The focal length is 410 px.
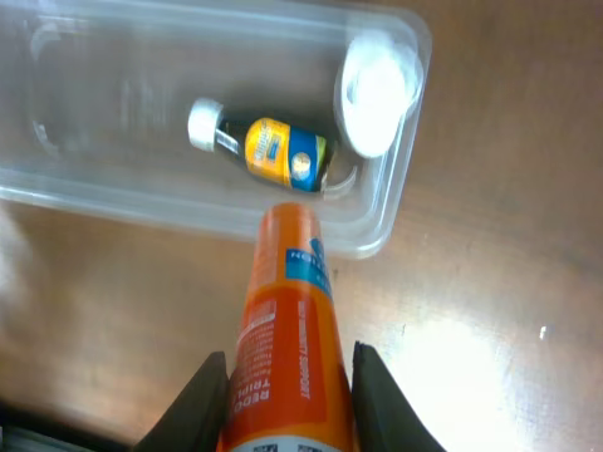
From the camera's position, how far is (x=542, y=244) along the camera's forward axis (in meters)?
0.340

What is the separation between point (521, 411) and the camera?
38.3 cm

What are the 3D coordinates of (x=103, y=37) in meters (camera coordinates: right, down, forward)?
(-0.160, -0.154, 0.317)

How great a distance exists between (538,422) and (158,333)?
362 millimetres

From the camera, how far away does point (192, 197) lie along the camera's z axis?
34.9cm

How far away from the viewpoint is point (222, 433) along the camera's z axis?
0.076m

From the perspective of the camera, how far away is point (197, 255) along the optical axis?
364mm

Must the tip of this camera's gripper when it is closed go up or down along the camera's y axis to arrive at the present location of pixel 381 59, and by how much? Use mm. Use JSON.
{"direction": "up", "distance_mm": 120}

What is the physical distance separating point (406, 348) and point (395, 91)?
246 mm

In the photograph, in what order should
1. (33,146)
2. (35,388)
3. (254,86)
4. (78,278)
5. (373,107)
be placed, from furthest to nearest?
(35,388) > (78,278) > (33,146) > (254,86) > (373,107)

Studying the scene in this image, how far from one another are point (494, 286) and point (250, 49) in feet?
0.909

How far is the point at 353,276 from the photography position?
14.11 inches

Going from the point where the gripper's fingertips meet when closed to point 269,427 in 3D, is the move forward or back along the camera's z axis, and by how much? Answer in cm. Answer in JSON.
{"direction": "back", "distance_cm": 2.5}

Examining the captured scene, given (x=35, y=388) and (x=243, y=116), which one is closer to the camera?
(x=243, y=116)

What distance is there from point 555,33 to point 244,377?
33.2 centimetres

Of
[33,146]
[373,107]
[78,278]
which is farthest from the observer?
[78,278]

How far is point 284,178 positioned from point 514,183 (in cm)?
17.9

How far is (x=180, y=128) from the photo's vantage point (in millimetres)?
333

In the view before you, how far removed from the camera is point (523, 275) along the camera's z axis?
34.8 centimetres

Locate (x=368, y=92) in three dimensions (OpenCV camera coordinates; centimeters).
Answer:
(3.4, -6.9, 21.4)

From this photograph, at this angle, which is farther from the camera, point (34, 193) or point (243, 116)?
point (34, 193)

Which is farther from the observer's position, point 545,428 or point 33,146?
point 545,428

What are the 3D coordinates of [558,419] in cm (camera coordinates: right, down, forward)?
(23.0, 17.5, 38.3)

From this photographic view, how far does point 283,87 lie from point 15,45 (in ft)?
0.757

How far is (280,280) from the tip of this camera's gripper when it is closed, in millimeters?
22

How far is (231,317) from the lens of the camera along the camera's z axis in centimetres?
37.8

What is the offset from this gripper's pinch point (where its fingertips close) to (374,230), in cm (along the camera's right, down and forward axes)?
(6.8, -3.1, 25.1)
